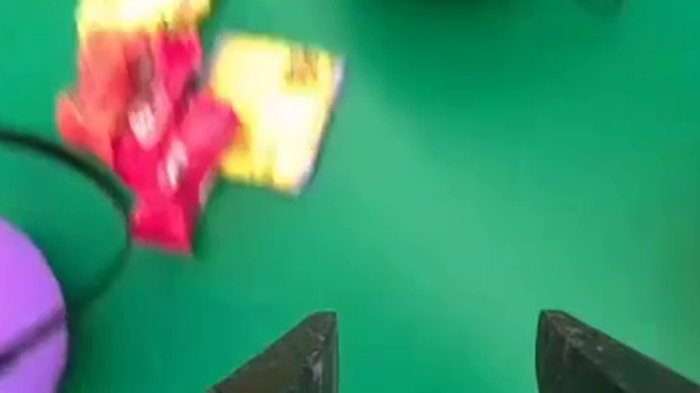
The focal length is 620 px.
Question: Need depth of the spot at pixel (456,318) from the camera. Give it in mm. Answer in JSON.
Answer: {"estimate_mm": 310}

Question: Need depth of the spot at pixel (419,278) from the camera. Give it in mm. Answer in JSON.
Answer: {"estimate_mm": 319}

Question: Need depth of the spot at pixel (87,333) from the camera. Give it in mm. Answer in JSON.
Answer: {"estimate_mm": 340}

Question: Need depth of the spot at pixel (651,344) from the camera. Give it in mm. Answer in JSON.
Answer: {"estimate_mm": 291}

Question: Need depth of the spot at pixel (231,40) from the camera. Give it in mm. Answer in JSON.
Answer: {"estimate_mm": 374}

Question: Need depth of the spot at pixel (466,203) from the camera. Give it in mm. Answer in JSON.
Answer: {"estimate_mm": 327}

